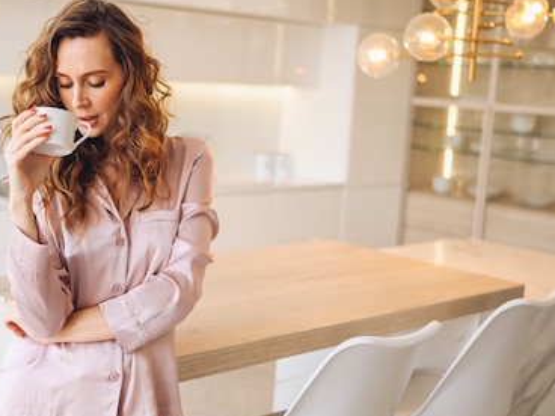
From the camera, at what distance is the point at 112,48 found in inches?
61.1

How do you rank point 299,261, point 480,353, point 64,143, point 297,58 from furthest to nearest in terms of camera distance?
1. point 297,58
2. point 299,261
3. point 480,353
4. point 64,143

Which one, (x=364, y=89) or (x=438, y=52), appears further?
(x=364, y=89)

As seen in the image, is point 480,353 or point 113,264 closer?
point 113,264

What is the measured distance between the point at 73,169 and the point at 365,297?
42.9 inches

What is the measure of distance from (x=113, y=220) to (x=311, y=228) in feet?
12.2

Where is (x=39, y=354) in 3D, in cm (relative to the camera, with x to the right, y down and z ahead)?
(-42, 26, 160)

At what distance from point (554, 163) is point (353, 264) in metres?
2.81

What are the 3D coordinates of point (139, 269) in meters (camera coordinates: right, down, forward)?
(-0.25, 0.11, 1.63)

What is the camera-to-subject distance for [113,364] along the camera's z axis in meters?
1.60

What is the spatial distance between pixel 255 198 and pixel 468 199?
1438mm

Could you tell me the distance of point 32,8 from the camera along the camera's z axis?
13.3 feet

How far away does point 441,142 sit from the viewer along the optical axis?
18.9 ft

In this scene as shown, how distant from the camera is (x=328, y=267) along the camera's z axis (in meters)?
2.78

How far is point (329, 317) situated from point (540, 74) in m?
3.52

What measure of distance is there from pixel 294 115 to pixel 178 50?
48.5 inches

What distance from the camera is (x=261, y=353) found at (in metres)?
2.03

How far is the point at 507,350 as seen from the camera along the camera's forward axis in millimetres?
2299

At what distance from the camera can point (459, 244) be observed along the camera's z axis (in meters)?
3.67

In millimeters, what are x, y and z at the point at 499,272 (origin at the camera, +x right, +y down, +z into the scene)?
(758, 219, 3227)

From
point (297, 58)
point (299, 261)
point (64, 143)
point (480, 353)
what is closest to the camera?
point (64, 143)

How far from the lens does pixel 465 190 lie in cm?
568
